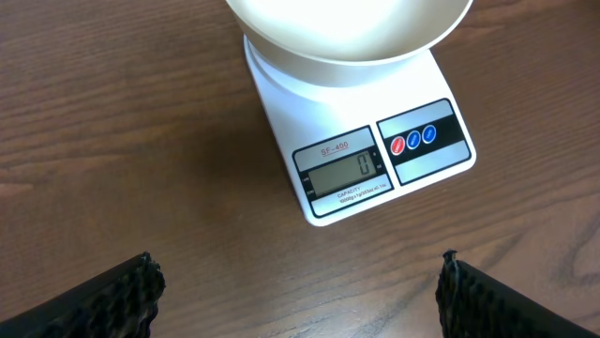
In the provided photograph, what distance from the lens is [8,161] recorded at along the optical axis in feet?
0.81

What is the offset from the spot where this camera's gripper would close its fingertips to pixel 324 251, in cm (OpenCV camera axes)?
(1.9, 3.1, 14.6)

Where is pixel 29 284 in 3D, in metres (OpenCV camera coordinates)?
(-0.204, 0.086, 0.225)

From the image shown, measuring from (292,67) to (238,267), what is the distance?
0.15 metres

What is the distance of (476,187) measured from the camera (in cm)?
25.9

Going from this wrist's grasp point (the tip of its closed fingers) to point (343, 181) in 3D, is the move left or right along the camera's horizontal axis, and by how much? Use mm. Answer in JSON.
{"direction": "right", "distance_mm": 33}

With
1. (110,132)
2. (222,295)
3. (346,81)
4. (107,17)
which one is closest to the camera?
(346,81)

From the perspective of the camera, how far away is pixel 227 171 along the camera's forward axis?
0.25 metres

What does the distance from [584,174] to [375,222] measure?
0.640 feet

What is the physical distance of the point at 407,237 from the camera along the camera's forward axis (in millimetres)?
247

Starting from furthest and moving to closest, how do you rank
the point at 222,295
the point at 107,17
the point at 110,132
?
the point at 107,17, the point at 110,132, the point at 222,295

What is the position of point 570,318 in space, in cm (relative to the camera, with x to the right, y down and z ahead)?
(21.2, 11.8, 23.9)

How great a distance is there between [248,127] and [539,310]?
0.23 metres

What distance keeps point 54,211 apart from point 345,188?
9.06 inches

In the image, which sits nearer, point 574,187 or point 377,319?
point 377,319

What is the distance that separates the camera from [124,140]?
0.833 ft

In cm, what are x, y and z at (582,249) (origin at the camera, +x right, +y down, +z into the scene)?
(23.4, 6.7, 25.2)

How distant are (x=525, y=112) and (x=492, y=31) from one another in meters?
0.09

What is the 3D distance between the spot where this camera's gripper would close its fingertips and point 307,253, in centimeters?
14.9

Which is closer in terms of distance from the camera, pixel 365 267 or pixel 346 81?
pixel 346 81

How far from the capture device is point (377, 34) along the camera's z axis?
0.24 meters

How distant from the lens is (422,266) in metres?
0.24

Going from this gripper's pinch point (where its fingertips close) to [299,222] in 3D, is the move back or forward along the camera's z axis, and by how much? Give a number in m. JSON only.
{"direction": "forward", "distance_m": 0.150}

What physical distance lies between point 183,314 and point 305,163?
146mm

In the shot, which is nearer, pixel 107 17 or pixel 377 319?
pixel 377 319

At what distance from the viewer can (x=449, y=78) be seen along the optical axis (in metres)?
0.28

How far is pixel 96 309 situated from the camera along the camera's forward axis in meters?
0.07
